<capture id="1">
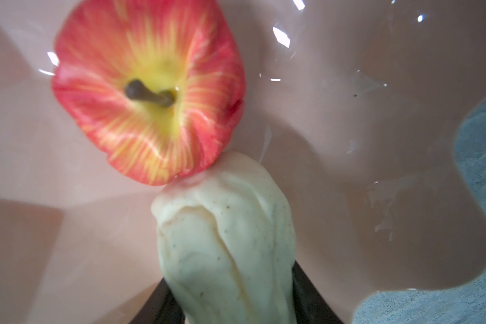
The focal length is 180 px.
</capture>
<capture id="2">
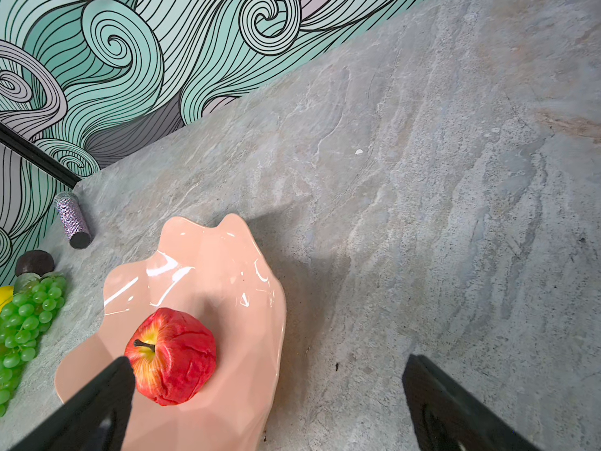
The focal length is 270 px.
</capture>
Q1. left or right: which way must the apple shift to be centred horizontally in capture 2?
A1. Right

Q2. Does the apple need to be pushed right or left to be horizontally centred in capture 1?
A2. Right

